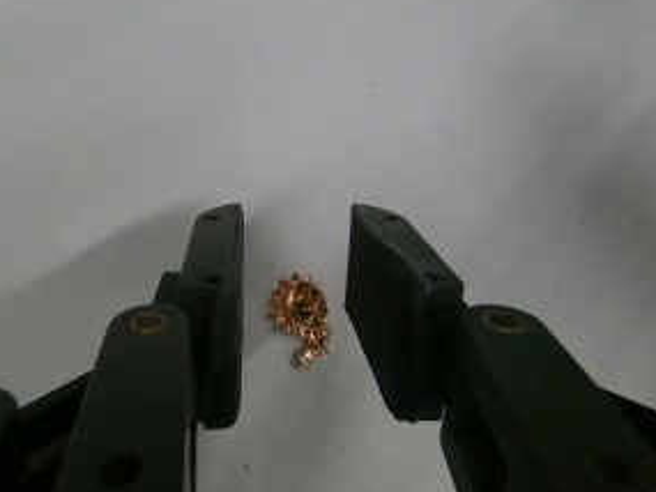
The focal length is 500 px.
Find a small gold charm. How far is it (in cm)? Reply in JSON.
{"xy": [300, 318], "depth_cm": 11.6}
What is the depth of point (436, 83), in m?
0.154
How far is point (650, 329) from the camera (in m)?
0.176
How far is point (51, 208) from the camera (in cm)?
9.8
